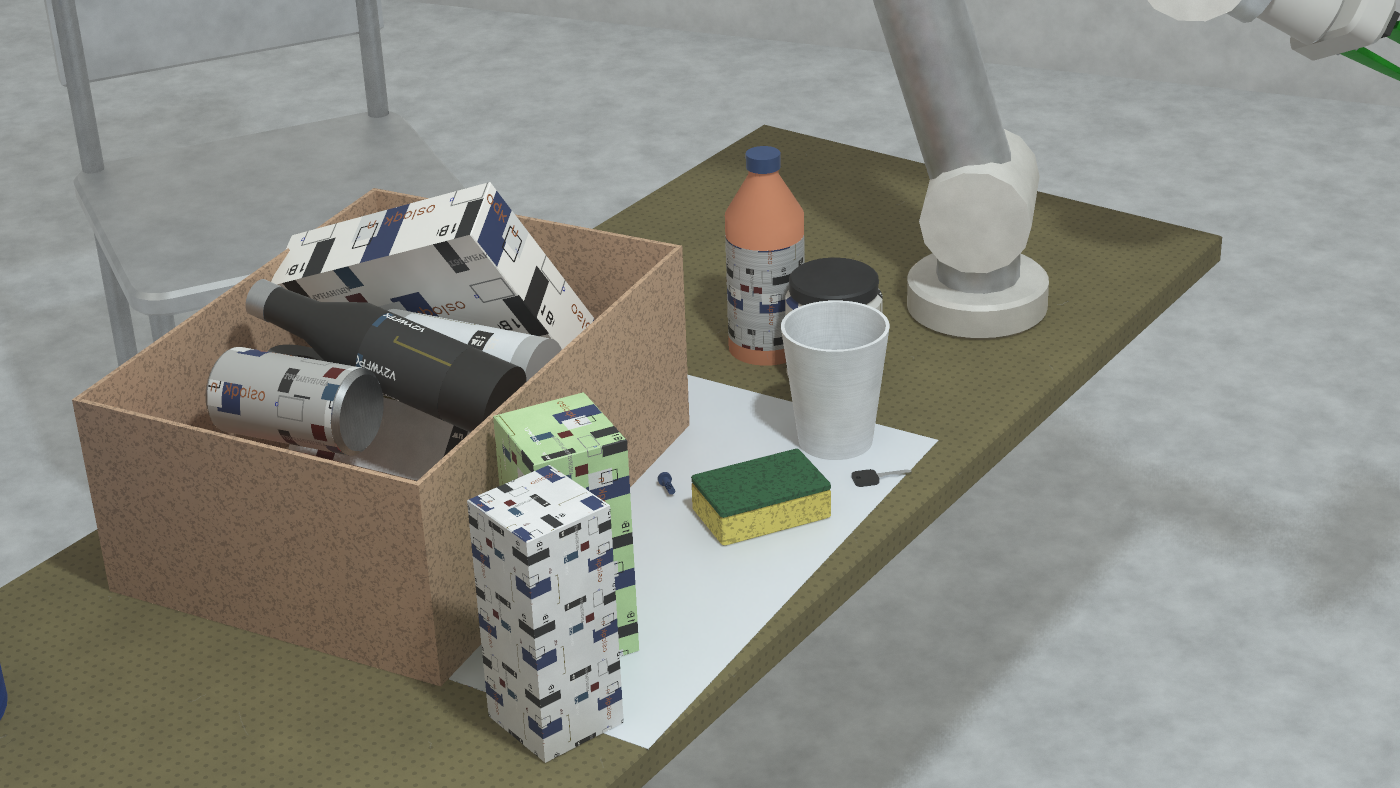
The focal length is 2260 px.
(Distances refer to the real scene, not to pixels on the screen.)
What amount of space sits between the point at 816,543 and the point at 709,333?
36.2 cm

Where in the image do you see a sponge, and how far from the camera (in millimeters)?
(761,496), 1768 millimeters

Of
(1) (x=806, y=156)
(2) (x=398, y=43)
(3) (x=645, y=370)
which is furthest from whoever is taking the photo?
(2) (x=398, y=43)

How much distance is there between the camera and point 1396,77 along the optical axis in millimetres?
1947

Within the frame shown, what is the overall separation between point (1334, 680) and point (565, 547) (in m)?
1.44

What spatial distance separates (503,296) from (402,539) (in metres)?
0.29

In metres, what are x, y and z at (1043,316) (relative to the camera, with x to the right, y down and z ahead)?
(0.314, -0.071, 2.070)

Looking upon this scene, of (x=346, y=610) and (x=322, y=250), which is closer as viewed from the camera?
(x=346, y=610)

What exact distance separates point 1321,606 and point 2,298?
6.877ft

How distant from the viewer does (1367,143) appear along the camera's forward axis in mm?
3959

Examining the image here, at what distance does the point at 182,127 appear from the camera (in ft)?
13.78

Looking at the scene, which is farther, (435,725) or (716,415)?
(716,415)

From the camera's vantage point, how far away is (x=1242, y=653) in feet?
8.82

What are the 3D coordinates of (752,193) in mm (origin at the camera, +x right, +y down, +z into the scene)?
(45, -173, 1955)

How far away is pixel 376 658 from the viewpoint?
5.382 ft

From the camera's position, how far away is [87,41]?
2.82 metres

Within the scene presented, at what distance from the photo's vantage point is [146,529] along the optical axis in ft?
5.54

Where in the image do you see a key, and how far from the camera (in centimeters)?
(874,477), 184.3 centimeters

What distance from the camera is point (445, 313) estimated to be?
5.977ft
